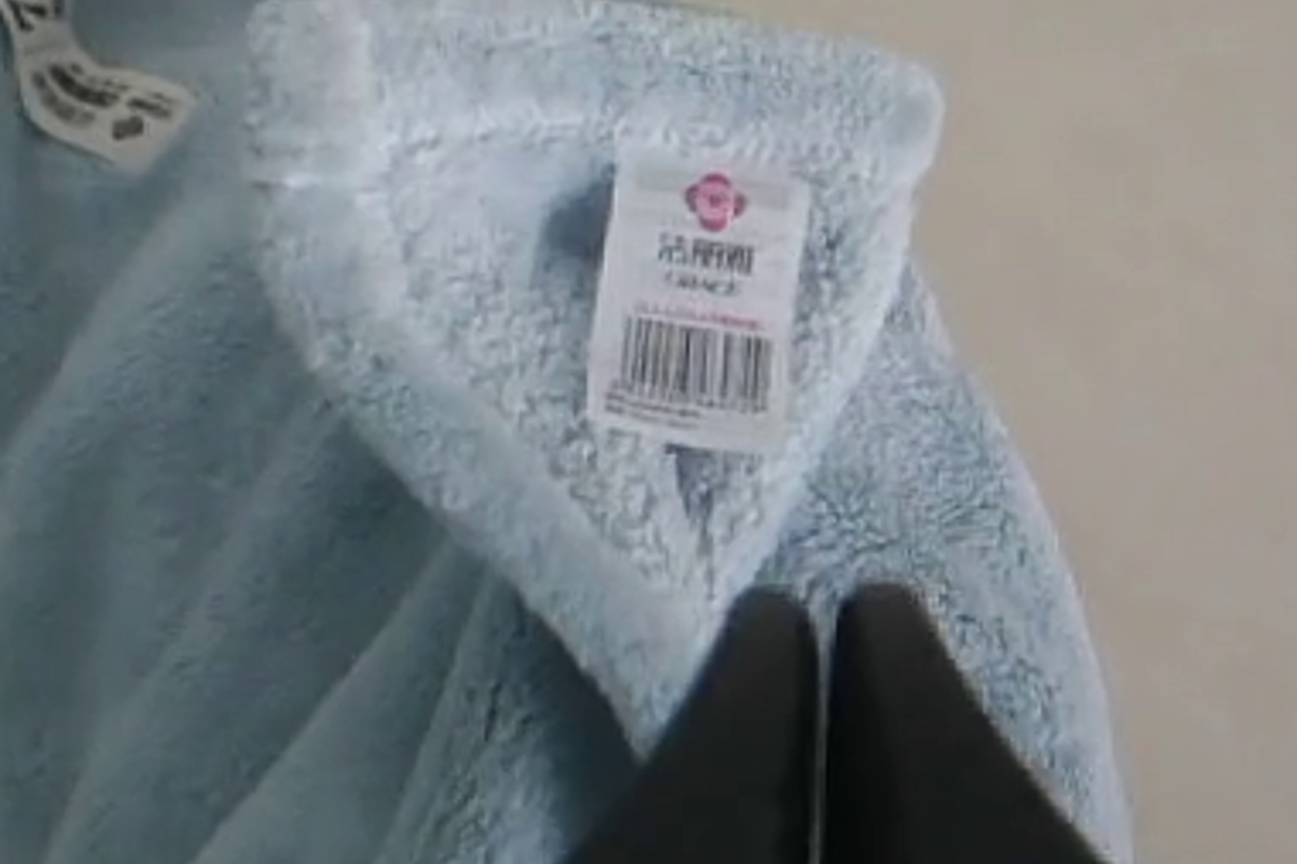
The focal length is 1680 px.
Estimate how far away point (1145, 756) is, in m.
0.304
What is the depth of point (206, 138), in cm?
31.7
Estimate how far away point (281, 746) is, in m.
0.262
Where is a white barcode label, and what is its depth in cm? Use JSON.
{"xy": [694, 309], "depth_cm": 25.1}
